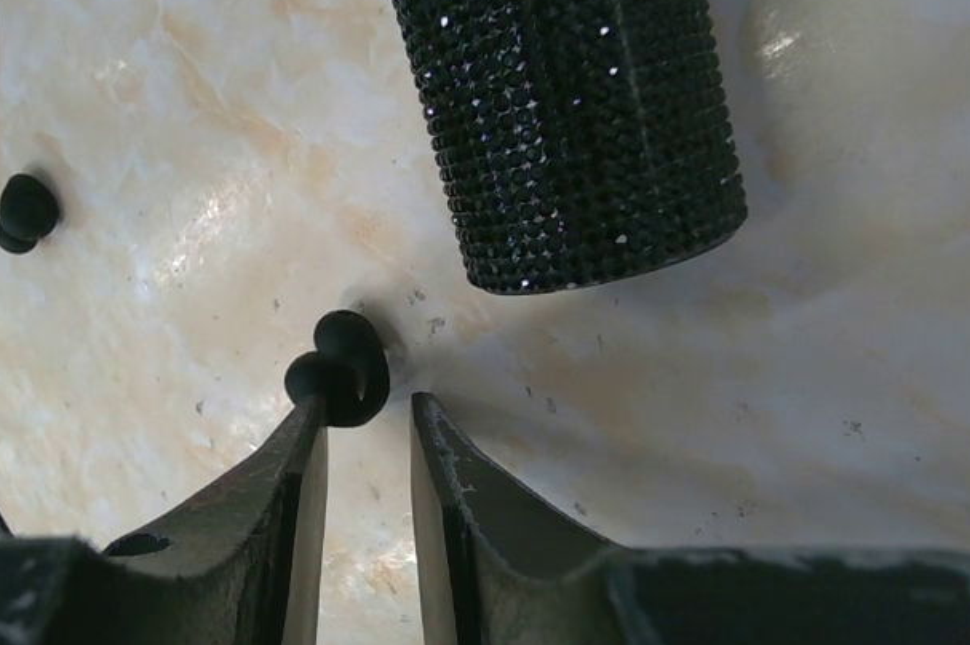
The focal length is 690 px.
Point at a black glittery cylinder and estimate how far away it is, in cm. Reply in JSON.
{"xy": [552, 11], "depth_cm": 7.8}
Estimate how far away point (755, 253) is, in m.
0.106
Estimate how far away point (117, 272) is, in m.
0.203
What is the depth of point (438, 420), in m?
0.123
